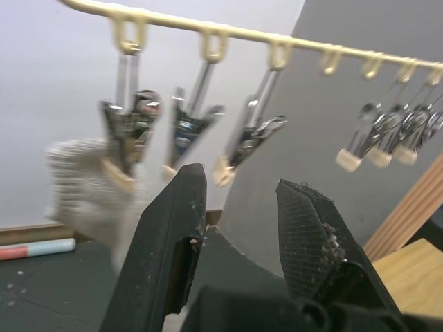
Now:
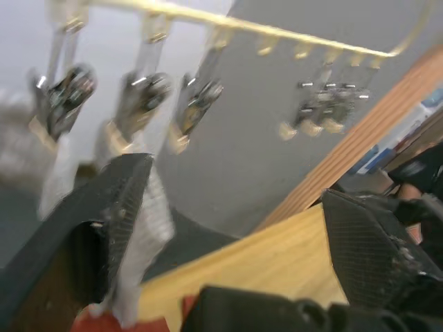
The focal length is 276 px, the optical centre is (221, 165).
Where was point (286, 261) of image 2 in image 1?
hidden
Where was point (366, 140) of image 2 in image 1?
out of view
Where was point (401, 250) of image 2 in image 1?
on the gripper
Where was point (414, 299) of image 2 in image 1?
on the gripper
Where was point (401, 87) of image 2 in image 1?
out of view
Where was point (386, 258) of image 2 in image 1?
on the gripper
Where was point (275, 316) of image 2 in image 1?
on the gripper
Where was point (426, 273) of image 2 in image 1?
on the gripper
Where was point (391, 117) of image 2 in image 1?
out of view
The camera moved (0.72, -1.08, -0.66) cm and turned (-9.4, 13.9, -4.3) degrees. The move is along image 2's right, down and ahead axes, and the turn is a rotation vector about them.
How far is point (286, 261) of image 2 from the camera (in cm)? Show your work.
Match in image 1: hidden, so can't triangulate
Estimated depth ≈ 38.9 cm
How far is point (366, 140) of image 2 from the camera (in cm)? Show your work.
Match in image 1: out of view, so can't triangulate
Estimated depth ≈ 50.2 cm
